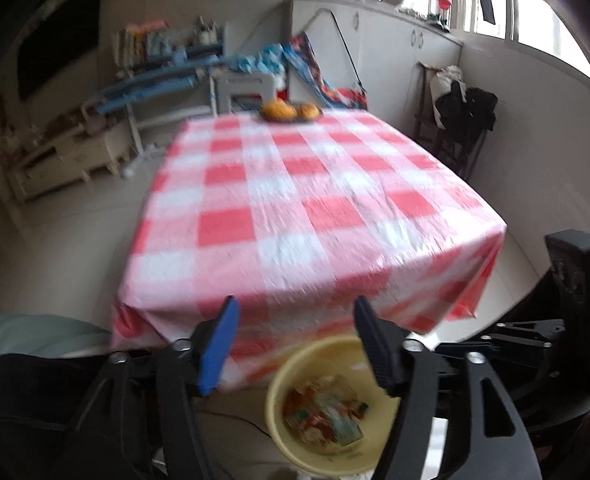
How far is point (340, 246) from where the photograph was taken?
0.207m

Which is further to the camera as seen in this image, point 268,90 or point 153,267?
point 268,90

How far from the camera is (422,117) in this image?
47.90 inches

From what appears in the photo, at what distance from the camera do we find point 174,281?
0.170m

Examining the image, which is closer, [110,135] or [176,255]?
[176,255]

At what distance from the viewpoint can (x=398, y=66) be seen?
3.390 feet

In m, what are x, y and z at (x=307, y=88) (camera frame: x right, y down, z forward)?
(0.069, -0.866, 1.120)

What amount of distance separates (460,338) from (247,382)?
2.175 feet

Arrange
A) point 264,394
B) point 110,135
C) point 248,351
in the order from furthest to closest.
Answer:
1. point 110,135
2. point 264,394
3. point 248,351

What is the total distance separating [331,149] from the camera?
36.4 cm

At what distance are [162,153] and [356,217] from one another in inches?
60.80

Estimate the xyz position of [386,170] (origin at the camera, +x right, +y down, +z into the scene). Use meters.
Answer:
(0.140, -0.106, 0.321)

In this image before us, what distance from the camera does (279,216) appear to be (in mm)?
235

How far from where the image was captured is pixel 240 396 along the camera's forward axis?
43.5 cm

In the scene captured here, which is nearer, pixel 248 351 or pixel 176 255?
pixel 176 255

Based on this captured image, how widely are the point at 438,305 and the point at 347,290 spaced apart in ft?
0.930

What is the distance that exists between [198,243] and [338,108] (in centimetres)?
129.3

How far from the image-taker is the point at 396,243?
8.34 inches

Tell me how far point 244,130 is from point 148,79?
93.6cm

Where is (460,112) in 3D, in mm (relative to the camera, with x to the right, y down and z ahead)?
(842, -650, 813)

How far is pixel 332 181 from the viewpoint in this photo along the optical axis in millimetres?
289

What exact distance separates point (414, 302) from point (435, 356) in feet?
0.960

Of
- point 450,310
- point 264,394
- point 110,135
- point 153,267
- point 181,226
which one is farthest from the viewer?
point 110,135
